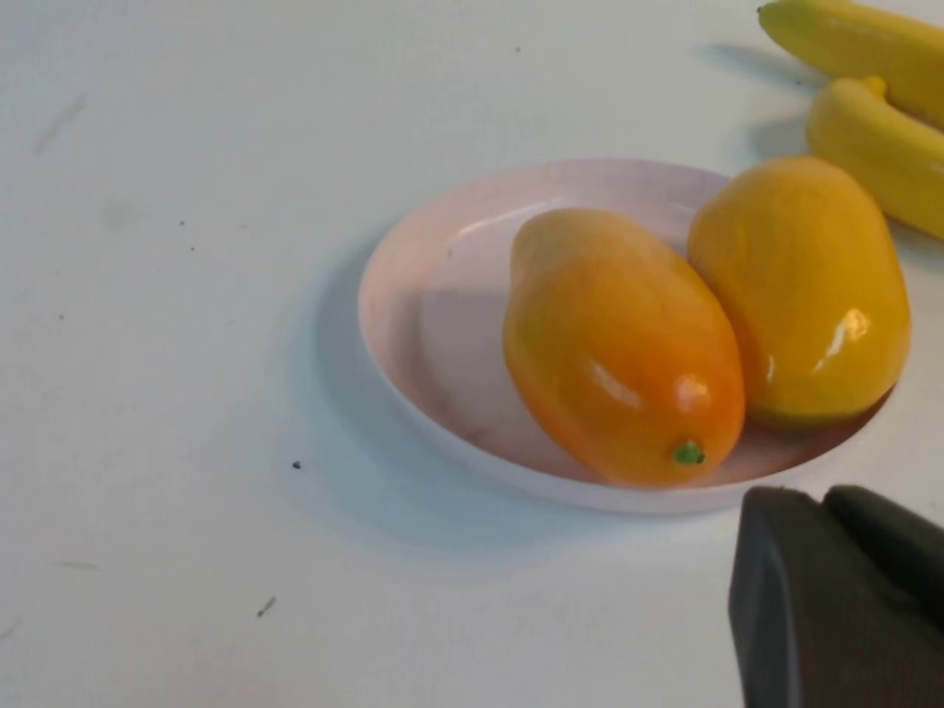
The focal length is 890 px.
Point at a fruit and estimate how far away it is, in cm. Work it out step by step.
Position in the image: (621, 347)
Opposite edges: (505, 347), (736, 347)
Apparent span = 736 - 505 = 231 px
True span ≈ 6.4 cm
Distance from the camera = focal length · true span / apparent span = 890 · 6.4 / 231 = 24.7 cm
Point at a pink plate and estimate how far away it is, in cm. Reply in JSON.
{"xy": [434, 286], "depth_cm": 34.2}
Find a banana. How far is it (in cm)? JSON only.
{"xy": [844, 37], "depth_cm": 45.2}
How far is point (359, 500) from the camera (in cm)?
27.0
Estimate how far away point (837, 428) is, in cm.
27.8
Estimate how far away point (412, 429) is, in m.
0.291
